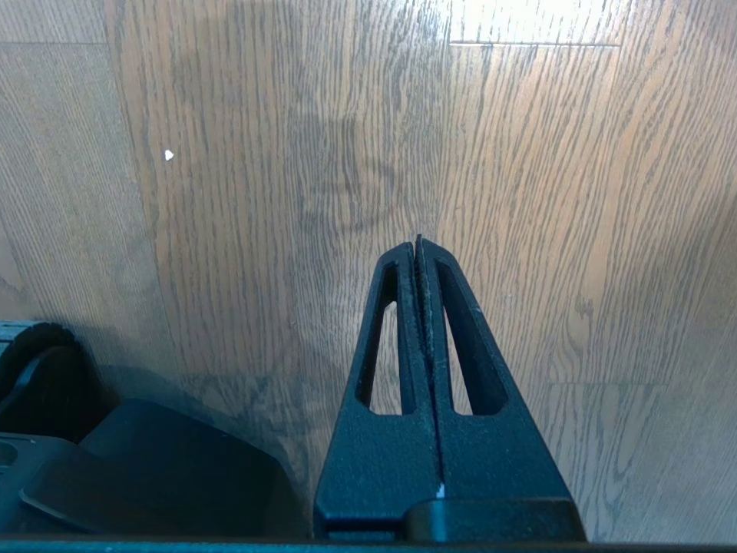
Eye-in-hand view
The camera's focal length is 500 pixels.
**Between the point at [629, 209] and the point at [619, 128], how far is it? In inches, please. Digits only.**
2.8

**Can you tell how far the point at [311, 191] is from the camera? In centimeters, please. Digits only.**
42.5

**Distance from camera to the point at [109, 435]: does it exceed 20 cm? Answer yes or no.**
Yes.

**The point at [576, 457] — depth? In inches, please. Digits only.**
21.4

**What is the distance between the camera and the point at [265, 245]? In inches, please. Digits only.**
17.7

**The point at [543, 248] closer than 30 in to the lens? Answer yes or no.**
Yes.

